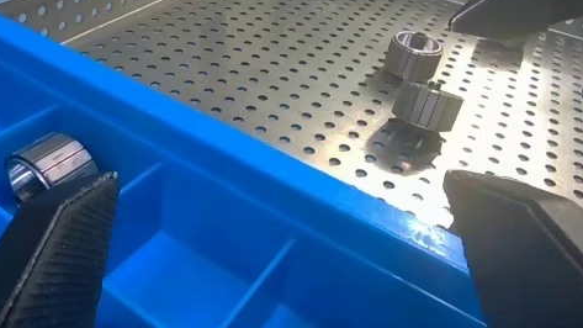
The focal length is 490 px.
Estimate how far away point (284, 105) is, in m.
0.298
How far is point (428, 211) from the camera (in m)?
0.234
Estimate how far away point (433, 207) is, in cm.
23.6
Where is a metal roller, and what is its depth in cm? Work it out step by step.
Pixel: (412, 59)
Endpoints: (388, 47), (438, 65)
Size in pixels = √((438 − 388)² + (65 − 47)²) = 53 px
True size ≈ 3.5 cm
Distance = focal length × true size / size in pixels = 490 × 3.5 / 53 = 32.4 cm
